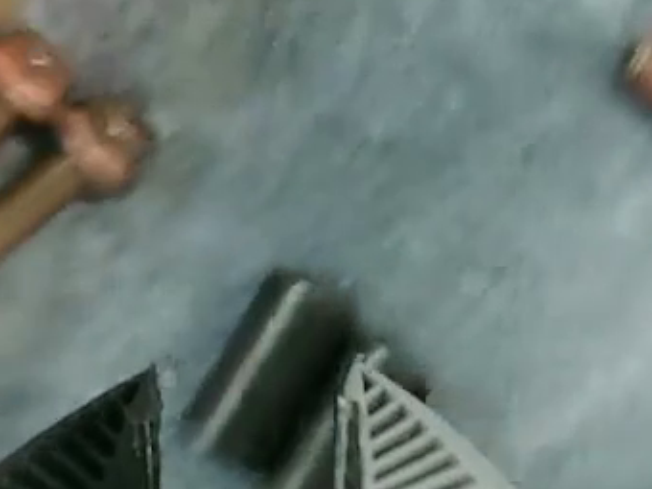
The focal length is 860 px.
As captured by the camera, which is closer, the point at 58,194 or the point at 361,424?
the point at 361,424

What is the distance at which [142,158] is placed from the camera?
0.162 meters

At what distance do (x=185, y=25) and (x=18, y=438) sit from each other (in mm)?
88

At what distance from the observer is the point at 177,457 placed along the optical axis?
0.558 ft

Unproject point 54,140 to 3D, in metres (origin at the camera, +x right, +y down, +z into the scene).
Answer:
(-0.052, -0.020, 0.162)

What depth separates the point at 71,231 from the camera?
165 mm

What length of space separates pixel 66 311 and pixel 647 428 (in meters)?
0.113

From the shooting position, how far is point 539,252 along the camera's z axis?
167 millimetres

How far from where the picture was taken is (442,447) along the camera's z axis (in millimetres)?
107

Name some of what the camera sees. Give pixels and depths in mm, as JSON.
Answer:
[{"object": "black sleeve", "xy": [269, 372], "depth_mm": 153}]

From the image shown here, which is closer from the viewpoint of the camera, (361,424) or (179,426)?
(361,424)

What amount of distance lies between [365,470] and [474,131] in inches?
3.17

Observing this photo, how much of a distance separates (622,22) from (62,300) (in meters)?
0.115

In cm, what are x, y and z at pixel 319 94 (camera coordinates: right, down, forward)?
(-0.1, -2.8, 16.3)

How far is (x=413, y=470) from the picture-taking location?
4.04 inches

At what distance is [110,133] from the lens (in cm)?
14.8

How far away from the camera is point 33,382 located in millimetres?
168
